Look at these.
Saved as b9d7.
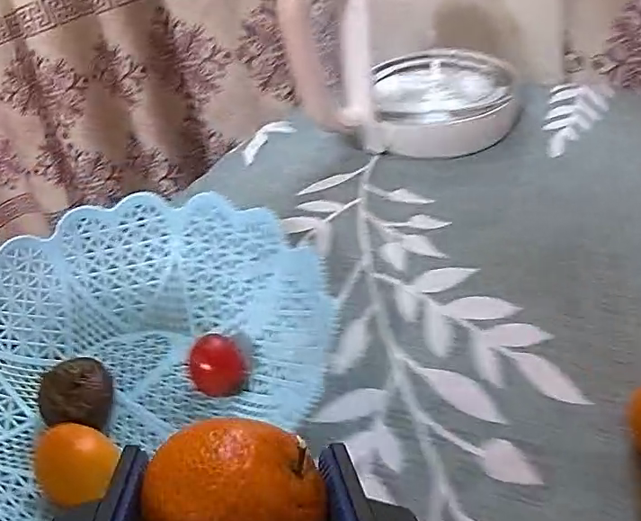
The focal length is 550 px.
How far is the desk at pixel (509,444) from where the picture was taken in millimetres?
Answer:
215 mm
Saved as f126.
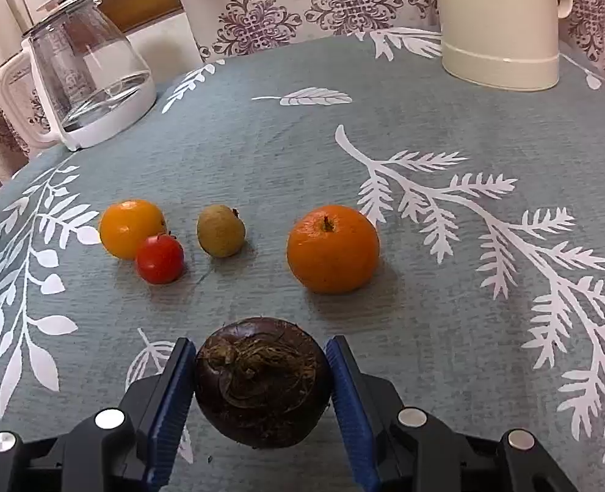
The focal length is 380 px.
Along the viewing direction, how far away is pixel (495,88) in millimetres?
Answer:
278 mm
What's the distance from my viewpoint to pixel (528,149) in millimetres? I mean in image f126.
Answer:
207 mm
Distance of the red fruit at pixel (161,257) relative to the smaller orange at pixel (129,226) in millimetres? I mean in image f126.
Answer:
35 mm
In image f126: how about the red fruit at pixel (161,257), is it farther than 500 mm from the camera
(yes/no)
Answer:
no
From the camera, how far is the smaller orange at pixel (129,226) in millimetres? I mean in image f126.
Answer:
203 mm
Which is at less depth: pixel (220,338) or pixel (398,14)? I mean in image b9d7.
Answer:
pixel (220,338)
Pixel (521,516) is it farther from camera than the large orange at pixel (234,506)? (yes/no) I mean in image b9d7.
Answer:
yes
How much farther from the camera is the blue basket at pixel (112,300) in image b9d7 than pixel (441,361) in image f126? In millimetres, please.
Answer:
167 mm
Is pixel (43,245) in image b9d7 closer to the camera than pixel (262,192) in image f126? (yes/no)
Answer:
no
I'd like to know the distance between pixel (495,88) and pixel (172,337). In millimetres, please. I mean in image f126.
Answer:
315 mm
